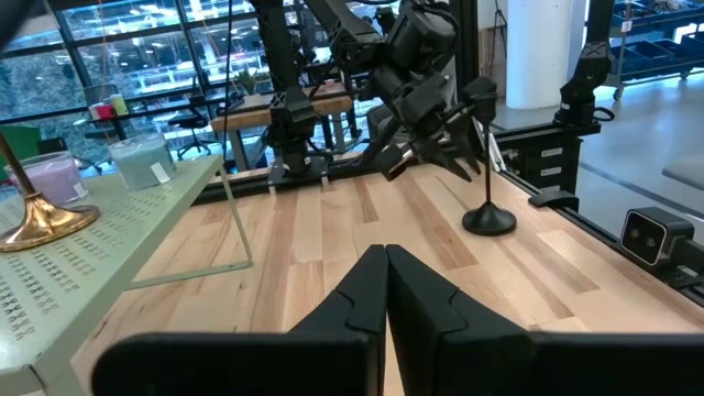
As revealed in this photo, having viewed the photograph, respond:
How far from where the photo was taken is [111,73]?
153.48 inches

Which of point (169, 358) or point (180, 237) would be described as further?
point (180, 237)

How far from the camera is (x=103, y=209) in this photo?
310 millimetres

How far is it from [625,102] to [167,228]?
4.859 metres

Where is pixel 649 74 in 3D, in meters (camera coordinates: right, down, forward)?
(3.067, -1.322, 3.662)

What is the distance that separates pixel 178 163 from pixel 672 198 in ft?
8.295

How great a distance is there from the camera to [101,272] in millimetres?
194

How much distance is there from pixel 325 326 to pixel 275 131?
667 millimetres

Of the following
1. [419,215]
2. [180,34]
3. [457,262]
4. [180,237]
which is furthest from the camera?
[180,34]

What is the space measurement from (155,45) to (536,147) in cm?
421.6

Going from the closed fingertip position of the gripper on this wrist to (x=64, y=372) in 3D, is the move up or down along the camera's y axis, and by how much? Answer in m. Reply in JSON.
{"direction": "down", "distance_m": 0.052}

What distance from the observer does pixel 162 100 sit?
3.967m

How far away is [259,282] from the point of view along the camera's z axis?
1.498 ft

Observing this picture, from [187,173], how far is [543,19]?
12.683 ft

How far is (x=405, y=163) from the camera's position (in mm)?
483

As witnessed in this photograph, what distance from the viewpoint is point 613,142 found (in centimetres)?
287.6

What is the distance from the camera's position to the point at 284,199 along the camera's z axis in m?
0.714

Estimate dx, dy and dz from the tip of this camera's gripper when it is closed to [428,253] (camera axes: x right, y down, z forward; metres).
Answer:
(0.085, 0.047, 0.347)

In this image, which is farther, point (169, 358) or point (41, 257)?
point (41, 257)

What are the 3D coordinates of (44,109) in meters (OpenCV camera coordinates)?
(-3.580, -1.064, 4.075)

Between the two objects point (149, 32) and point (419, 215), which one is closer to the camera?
point (419, 215)

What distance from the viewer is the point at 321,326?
0.060 metres

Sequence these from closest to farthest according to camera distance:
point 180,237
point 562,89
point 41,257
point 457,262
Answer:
point 41,257
point 457,262
point 180,237
point 562,89

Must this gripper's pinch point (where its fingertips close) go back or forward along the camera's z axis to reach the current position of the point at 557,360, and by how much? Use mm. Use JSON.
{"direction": "back", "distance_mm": 74}

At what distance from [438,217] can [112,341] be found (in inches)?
17.47

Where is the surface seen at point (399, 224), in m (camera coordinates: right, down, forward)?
(0.069, 0.035, 0.538)

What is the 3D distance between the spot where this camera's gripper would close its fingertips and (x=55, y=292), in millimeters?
185
